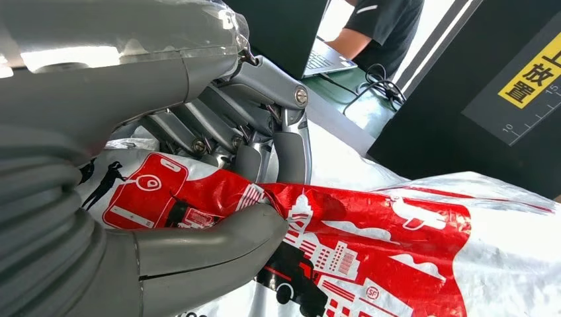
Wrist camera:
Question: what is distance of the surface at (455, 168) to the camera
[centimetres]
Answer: 27.9

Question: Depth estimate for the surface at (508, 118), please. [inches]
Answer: 9.5

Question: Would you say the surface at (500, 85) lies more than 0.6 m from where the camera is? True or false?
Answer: False

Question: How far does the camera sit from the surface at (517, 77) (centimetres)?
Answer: 22.9

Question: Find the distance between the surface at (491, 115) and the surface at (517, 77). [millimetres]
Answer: 35

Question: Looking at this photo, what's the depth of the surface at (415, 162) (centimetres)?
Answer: 30.3

